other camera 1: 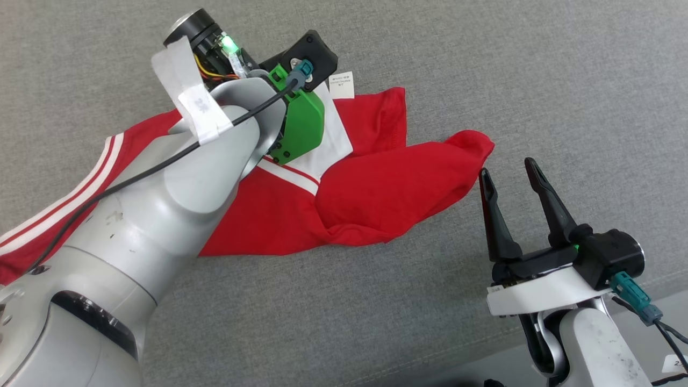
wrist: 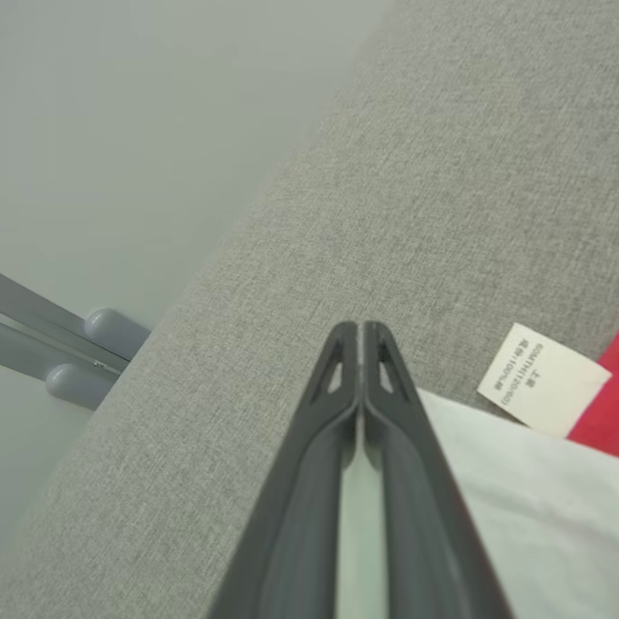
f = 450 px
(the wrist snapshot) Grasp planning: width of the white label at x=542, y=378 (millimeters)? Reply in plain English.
My estimate is 31 mm.
